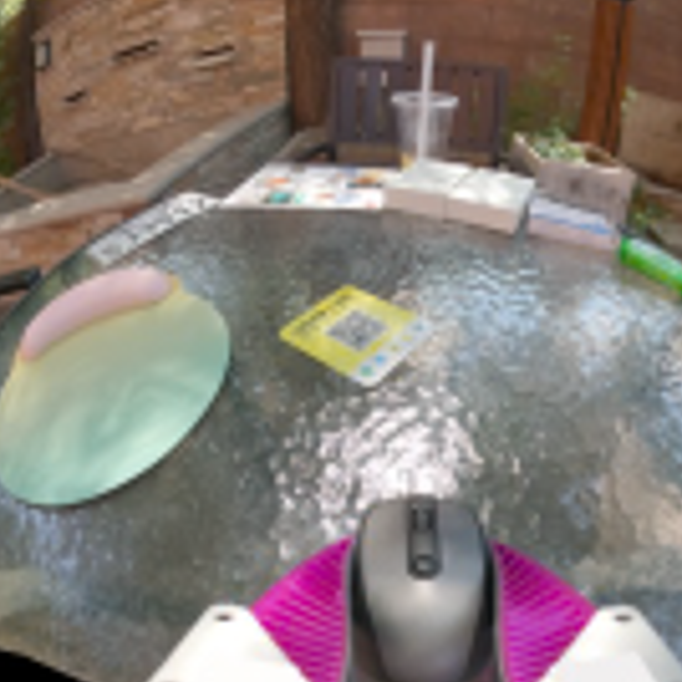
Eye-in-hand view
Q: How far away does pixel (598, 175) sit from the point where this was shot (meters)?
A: 1.415 meters or so.
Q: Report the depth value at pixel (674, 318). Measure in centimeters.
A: 32.1 centimeters or so.
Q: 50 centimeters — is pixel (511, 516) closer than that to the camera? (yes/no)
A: yes
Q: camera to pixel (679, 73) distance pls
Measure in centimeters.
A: Estimated at 219.8 centimeters.
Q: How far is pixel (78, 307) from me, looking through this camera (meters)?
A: It's roughly 0.353 meters from the lens.
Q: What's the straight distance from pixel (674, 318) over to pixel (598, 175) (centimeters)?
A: It comes to 142.1 centimeters.
